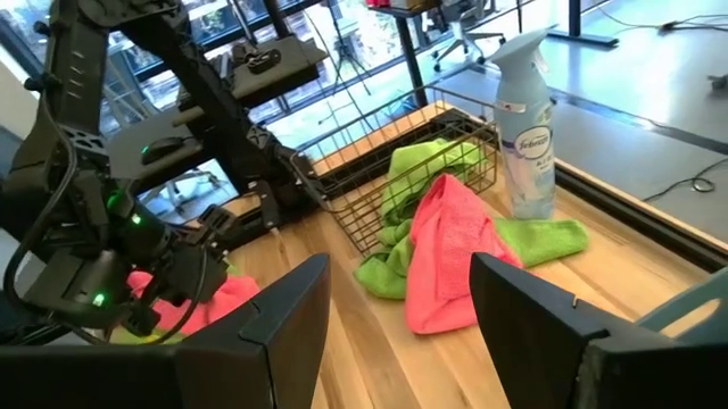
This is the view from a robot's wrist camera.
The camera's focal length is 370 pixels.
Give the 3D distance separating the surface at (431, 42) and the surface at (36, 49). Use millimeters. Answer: 3263 millimeters
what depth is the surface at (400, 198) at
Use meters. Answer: 0.531 meters
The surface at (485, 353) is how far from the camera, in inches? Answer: 15.0 inches
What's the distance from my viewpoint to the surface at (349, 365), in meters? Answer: 0.421 meters
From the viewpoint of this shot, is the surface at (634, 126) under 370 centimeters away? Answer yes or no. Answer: Yes
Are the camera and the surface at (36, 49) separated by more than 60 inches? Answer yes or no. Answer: Yes
